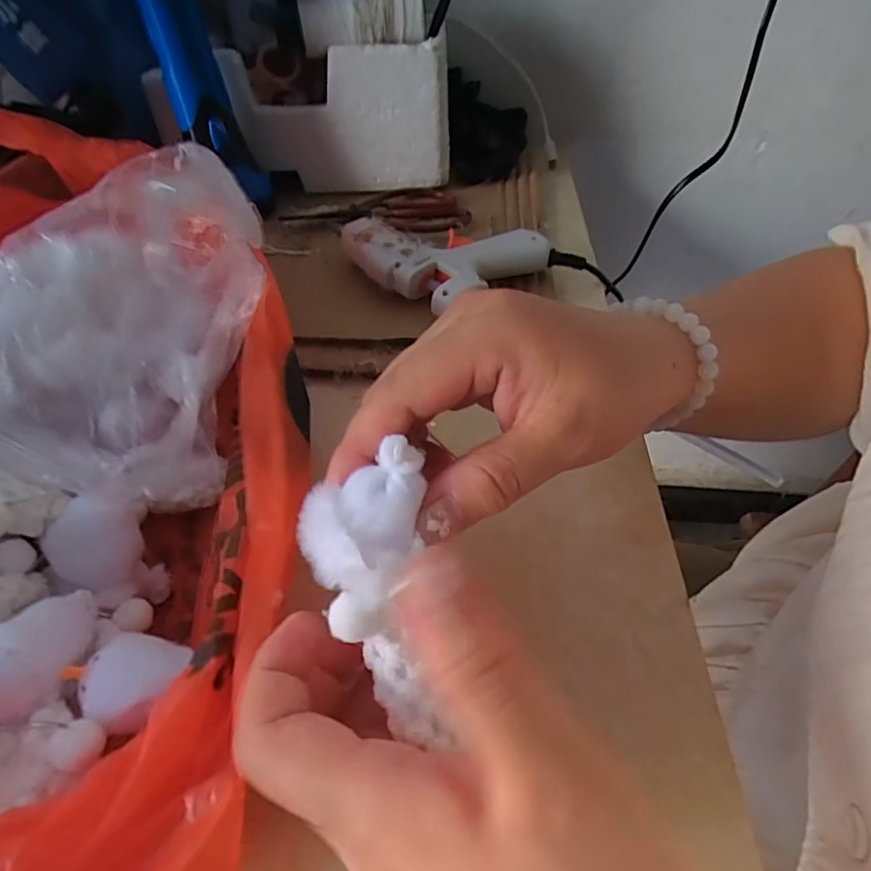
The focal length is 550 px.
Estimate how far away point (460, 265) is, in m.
0.359
